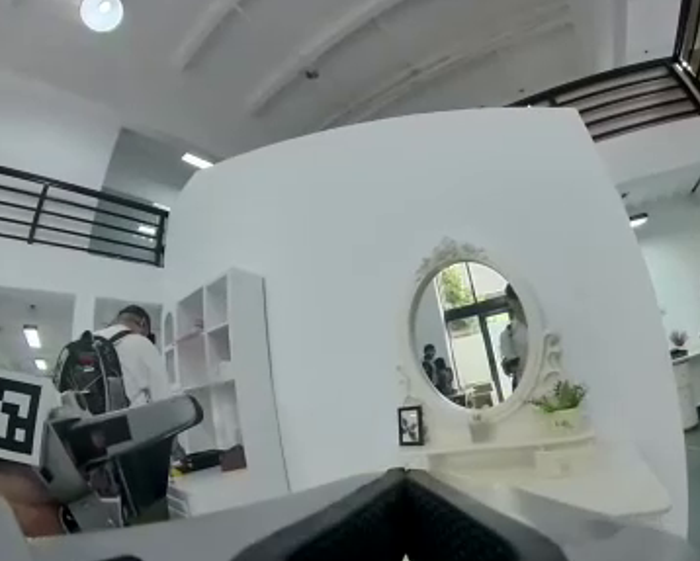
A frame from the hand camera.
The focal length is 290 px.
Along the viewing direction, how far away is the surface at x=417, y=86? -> ~476.7 cm
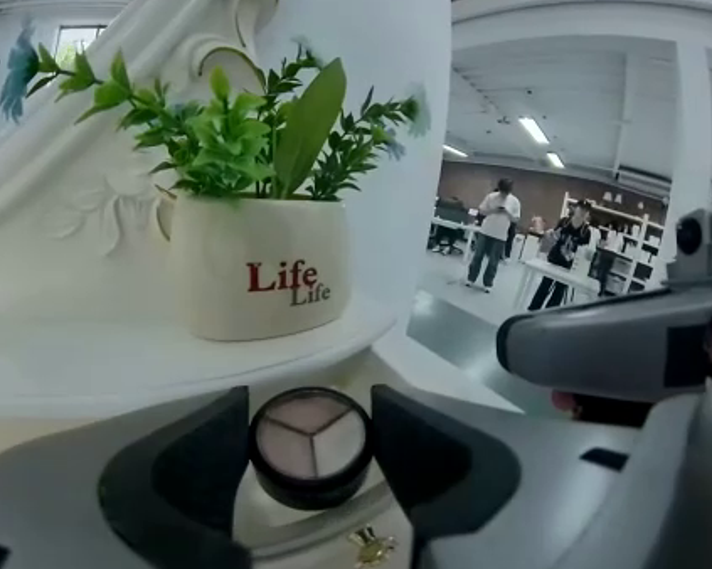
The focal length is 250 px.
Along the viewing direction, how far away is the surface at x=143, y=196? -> ~14.3 cm
